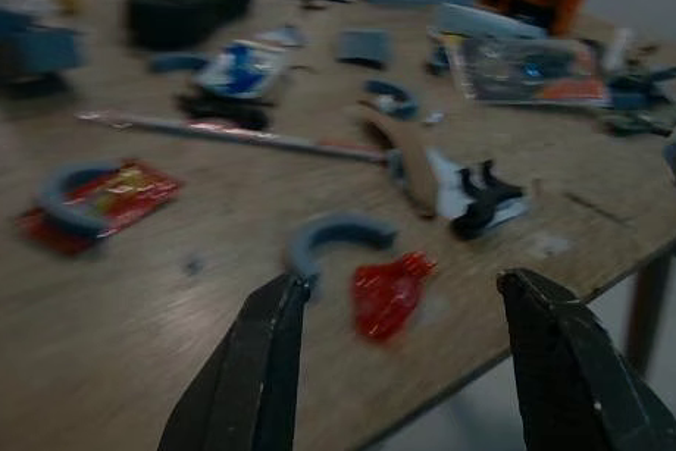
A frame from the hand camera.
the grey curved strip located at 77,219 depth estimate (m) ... 0.274
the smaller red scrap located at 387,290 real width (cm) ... 3.3
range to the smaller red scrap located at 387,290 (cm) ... 28.1
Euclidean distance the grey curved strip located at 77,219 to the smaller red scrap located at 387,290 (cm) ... 14.8
